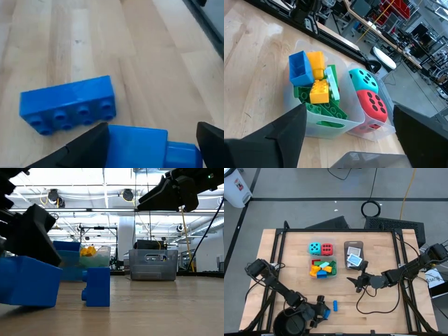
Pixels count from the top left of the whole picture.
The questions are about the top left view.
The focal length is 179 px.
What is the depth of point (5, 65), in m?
0.16
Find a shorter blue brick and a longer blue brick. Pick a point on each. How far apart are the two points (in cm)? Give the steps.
Shorter blue brick: pixel (142, 157), depth ≈ 9.7 cm
Longer blue brick: pixel (68, 103), depth ≈ 11.7 cm
Gap in the image plane ≈ 5.6 cm
Depth gap = 11.7 − 9.7 = 2.0 cm
Total distance = √(gap in the image plane² + depth gap²) = √(5.6² + 2.0²) = 5.9 cm
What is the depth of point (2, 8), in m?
0.20
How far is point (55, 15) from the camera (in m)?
0.20
